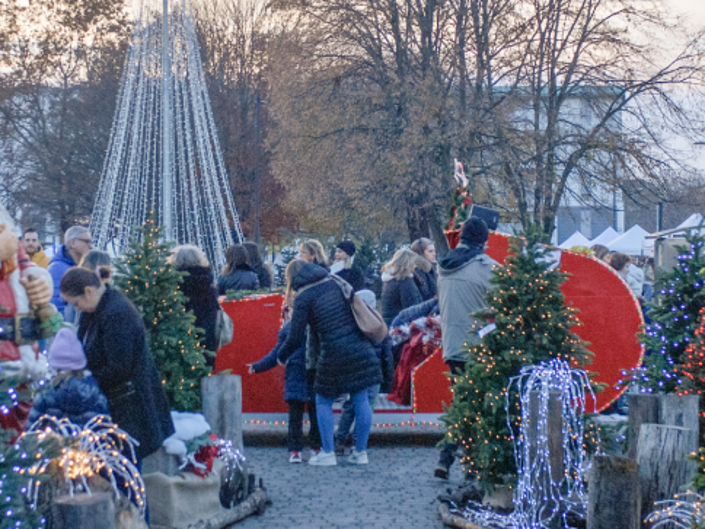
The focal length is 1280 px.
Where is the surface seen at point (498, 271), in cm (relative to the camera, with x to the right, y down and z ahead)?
(104, 5, 909)

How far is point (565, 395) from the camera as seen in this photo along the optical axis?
8.54 m

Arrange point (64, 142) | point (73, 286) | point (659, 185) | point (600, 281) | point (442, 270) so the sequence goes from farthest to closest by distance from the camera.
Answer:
point (64, 142) → point (659, 185) → point (600, 281) → point (442, 270) → point (73, 286)

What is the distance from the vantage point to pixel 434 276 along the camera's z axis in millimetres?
15094

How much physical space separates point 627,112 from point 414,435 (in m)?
22.9

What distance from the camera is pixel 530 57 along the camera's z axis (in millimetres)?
33686

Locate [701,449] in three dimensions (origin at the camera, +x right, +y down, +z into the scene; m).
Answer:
(1.86, 0.98, 6.72)

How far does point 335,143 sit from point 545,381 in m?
26.3

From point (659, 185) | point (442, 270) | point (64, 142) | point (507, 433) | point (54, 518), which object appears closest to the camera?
point (54, 518)

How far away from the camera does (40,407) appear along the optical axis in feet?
24.1

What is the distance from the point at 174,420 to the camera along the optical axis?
8545mm

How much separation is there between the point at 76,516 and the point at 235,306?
762 cm

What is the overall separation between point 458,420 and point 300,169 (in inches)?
1042

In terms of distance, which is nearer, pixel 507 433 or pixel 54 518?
pixel 54 518

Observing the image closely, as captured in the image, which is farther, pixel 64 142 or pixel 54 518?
pixel 64 142

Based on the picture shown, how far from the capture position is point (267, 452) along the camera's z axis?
41.9 ft

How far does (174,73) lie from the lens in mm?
21640

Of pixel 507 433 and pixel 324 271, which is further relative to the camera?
pixel 324 271

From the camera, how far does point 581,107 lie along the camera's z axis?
35.7 m

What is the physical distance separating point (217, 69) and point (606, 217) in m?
16.2

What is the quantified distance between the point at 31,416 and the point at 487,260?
4.43m

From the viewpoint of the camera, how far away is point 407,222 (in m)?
34.8

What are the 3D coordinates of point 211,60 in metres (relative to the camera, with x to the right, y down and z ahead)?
(-5.22, -7.56, 47.93)
